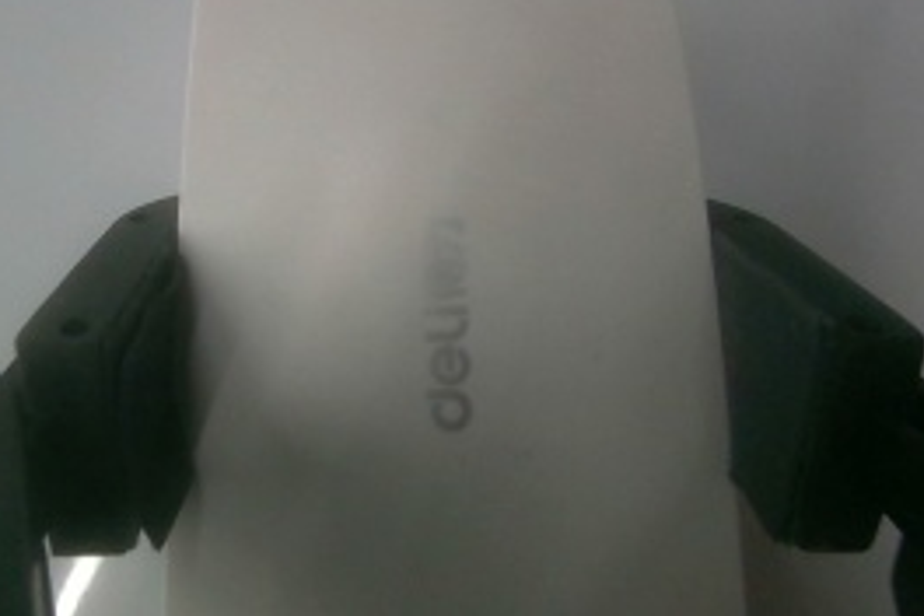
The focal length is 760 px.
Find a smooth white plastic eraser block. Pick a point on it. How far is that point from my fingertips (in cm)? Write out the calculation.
Where the fingertips would meet: at (425, 254), depth ~ 11.4 cm
Smooth white plastic eraser block: at (460, 411), depth ~ 8.3 cm
Forward = object depth - fingertip depth = 8.3 - 11.4 = -3.1 cm
Right of the fingertips ~ 0.1 cm
Down from the fingertips ~ 1.5 cm
Distance = sqrt(forward**2 + right**2 + down**2) = sqrt((-3.1)**2 + 0.1**2 + 1.5**2) = 3.4 cm
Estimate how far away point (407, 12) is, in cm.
9.5
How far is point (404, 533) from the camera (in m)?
0.08
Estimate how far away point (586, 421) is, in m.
0.08
